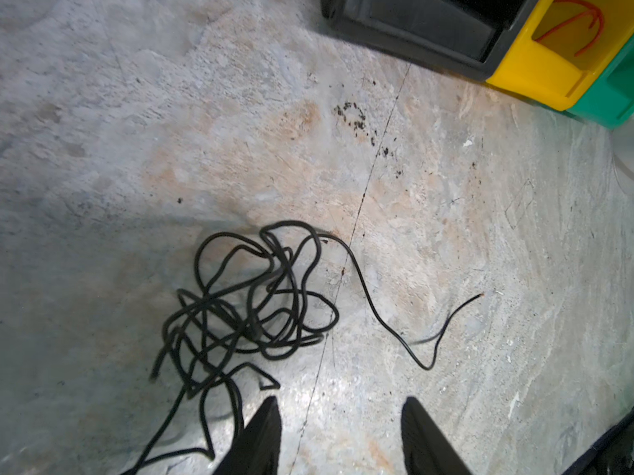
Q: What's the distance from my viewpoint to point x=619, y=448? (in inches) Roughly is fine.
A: 11 in.
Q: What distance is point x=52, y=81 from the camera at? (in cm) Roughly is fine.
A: 11 cm.
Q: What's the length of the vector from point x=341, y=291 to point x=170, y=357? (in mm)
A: 84 mm.
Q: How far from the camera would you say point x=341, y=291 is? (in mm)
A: 156 mm.
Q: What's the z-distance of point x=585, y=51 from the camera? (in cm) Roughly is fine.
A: 21 cm.
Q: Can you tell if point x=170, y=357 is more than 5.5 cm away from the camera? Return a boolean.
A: True
